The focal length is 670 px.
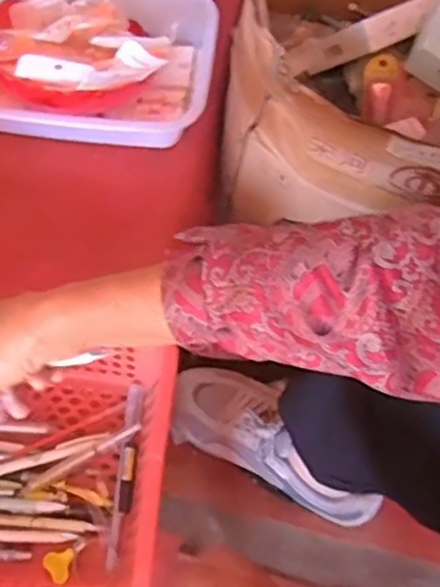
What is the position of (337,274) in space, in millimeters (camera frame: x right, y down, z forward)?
(55, -10, 327)

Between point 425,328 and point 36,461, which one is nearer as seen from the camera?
point 425,328

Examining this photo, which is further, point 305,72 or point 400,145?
point 305,72

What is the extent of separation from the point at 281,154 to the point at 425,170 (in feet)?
0.52

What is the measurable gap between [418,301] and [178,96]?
55.0 cm

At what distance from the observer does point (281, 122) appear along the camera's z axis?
685 millimetres

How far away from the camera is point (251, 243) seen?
35.5cm

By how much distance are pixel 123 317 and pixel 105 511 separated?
25.9cm

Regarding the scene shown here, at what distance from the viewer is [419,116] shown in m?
0.74

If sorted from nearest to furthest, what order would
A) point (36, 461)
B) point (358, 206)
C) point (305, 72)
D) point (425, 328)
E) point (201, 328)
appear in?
point (425, 328)
point (201, 328)
point (36, 461)
point (358, 206)
point (305, 72)

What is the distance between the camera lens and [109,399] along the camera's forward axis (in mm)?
624

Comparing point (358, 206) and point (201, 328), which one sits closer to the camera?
point (201, 328)

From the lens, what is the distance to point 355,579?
0.74 meters

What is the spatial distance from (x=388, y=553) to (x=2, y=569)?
40.4 centimetres

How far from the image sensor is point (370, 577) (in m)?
0.74

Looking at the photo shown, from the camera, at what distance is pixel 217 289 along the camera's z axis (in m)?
0.35

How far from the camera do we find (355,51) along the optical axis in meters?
0.73

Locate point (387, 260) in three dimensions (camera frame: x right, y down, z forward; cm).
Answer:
(7.5, -1.6, 31.3)

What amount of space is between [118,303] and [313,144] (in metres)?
0.34

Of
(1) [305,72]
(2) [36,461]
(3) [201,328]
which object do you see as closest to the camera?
(3) [201,328]

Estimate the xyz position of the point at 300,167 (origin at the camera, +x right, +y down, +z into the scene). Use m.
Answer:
(0.082, -0.131, 0.694)

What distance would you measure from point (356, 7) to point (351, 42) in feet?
0.56

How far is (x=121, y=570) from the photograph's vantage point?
0.55 meters
